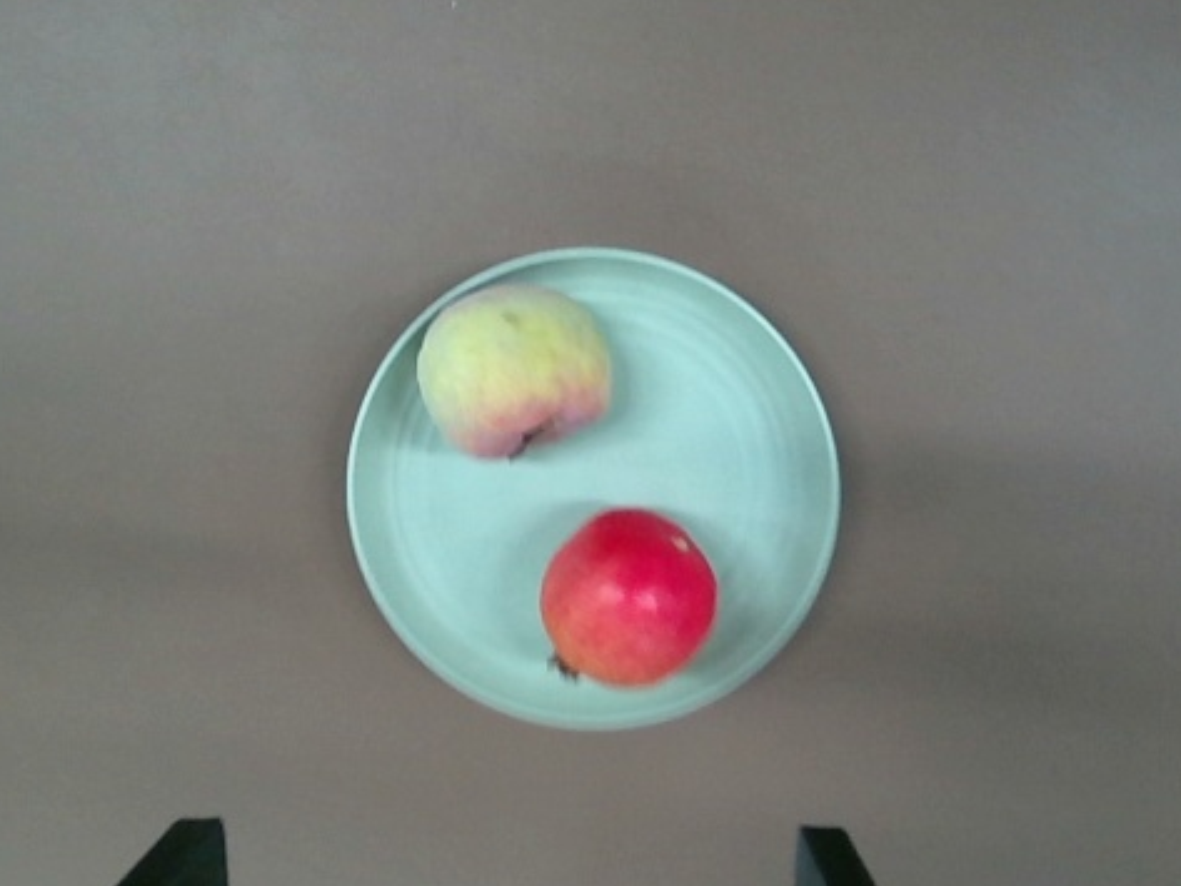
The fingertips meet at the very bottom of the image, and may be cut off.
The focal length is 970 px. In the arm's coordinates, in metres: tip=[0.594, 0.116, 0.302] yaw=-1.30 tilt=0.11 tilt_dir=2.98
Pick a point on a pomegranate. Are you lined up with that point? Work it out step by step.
Pomegranate: at (630, 585)
Going straight down, the gripper lands at: (584, 480)
Error right in the image ≈ 0.022 m
Error up in the image ≈ -0.030 m
Image right, in the arm's axes = (cos(yaw), sin(yaw)) = (cos(-1.30), sin(-1.30)) = (0.267, -0.964)
Image up, in the arm's axes = (-sin(yaw), cos(yaw)) = (0.964, 0.267)
Move = error right · image right + error up · image up = 0.022 · (0.267, -0.964) + (-0.030) · (0.964, 0.267) = (-0.023, -0.029) m
Goal = tip + move = (0.594, 0.116) + (-0.023, -0.029) = (0.571, 0.087) m
Length of the move = √((-0.023)² + (-0.029)²) = 0.037 m
Lined up (within 0.02 m)? 0.037 ≥ 0.02, so no
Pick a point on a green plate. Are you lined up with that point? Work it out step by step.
Green plate: at (712, 440)
Going straight down, the gripper lands at: (584, 480)
Error right in the image ≈ 0.061 m
Error up in the image ≈ 0.019 m
Image right, in the arm's axes = (cos(yaw), sin(yaw)) = (cos(-1.30), sin(-1.30)) = (0.267, -0.964)
Image up, in the arm's axes = (-sin(yaw), cos(yaw)) = (0.964, 0.267)
Move = error right · image right + error up · image up = 0.061 · (0.267, -0.964) + 0.019 · (0.964, 0.267) = (0.035, -0.054) m
Goal = tip + move = (0.594, 0.116) + (0.035, -0.054) = (0.629, 0.062) m
Length of the move = √(0.035² + (-0.054)²) = 0.064 m
Lined up (within 0.02 m)? 0.064 ≥ 0.02, so no
